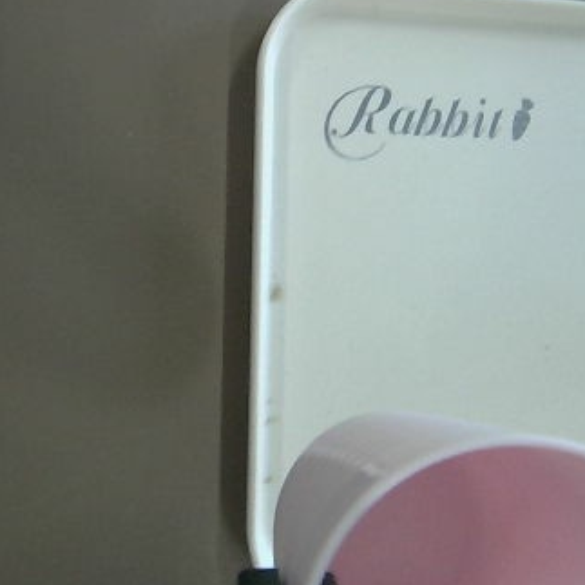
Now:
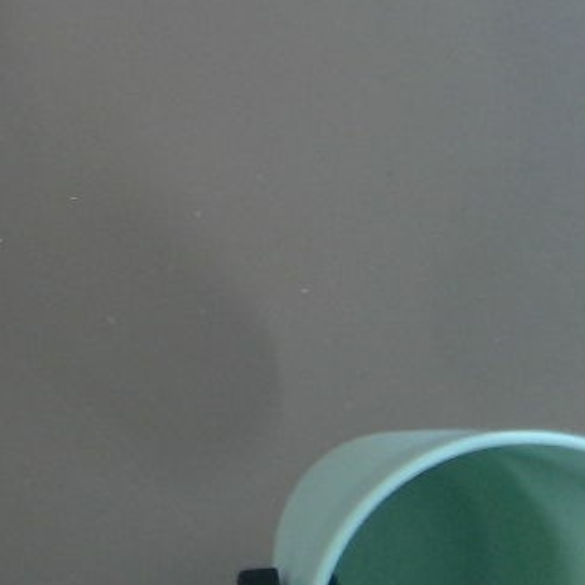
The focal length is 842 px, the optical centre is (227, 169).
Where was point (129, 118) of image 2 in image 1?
out of view
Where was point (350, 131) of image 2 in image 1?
out of view
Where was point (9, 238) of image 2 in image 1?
out of view
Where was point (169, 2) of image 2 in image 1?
out of view
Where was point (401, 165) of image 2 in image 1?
out of view
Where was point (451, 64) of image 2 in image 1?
out of view
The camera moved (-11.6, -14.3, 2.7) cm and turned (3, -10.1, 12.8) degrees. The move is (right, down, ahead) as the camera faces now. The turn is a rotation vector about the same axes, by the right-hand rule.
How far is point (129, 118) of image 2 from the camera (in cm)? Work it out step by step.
In image 1: out of view, so can't triangulate
Estimated depth ≈ 27.5 cm
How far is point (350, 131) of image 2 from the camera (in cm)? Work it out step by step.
In image 1: out of view, so can't triangulate
Estimated depth ≈ 28.0 cm
